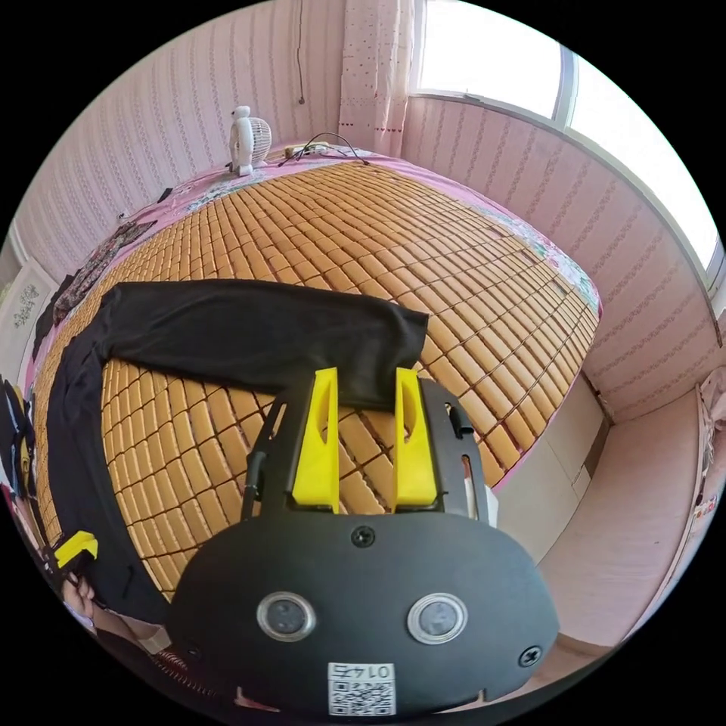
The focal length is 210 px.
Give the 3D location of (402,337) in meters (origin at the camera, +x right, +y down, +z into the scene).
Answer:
(0.038, -0.028, 0.186)

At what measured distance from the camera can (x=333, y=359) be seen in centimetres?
17.9

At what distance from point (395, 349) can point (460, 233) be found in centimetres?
26.3

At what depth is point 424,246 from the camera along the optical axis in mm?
259

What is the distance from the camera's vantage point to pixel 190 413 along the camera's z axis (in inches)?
6.23

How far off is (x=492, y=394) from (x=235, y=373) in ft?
0.754

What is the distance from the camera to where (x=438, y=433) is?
77 mm

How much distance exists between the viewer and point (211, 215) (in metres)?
0.347

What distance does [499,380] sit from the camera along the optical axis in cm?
17.1

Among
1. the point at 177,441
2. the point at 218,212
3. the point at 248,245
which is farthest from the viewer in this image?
the point at 218,212

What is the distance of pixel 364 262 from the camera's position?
240 mm

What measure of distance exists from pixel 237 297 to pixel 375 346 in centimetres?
16.9

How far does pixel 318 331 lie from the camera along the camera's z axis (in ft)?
0.629

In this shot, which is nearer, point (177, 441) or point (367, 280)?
point (177, 441)

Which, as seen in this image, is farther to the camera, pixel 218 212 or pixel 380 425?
pixel 218 212

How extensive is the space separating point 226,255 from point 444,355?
1.085 feet

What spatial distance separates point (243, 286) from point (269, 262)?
54 millimetres

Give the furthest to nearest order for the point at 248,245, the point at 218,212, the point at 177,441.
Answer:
the point at 218,212
the point at 248,245
the point at 177,441

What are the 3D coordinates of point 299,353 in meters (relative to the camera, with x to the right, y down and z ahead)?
(-0.052, -0.014, 0.181)

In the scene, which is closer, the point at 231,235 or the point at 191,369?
the point at 191,369

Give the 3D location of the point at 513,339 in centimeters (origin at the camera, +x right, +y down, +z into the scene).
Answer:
(16.3, -3.1, 19.1)

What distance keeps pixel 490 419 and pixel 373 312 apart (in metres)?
0.142

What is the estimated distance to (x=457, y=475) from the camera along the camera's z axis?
62 mm
